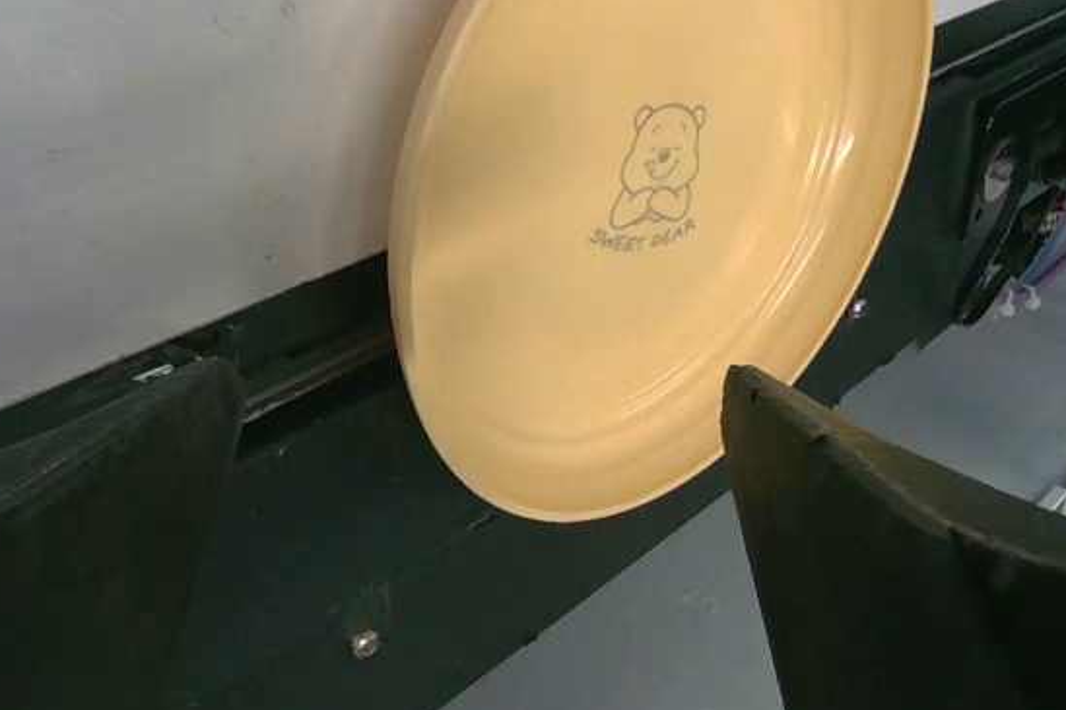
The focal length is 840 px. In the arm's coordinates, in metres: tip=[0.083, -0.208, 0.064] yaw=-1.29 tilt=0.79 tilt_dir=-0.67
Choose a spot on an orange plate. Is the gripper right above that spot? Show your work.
Orange plate: pixel (659, 144)
Where the gripper would land: (323, 265)
Offset right in the picture: about 0.103 m
Offset up in the picture: about 0.011 m
Picture right, in the arm's axes = (cos(yaw), sin(yaw)) = (cos(-1.29), sin(-1.29)) = (0.277, -0.961)
Picture up, in the arm's axes = (-sin(yaw), cos(yaw)) = (0.961, 0.277)
Move = offset right * picture right + offset up * picture up = 0.103 * (0.277, -0.961) + 0.011 * (0.961, 0.277) = (0.039, -0.096) m
New position = tip + move = (0.083, -0.208) + (0.039, -0.096) = (0.122, -0.304) m
Length of the move = sqrt(0.039^2 + (-0.096)^2) = 0.104 m
Lined up (within 0.02 m)? 0.104 >= 0.02, so no
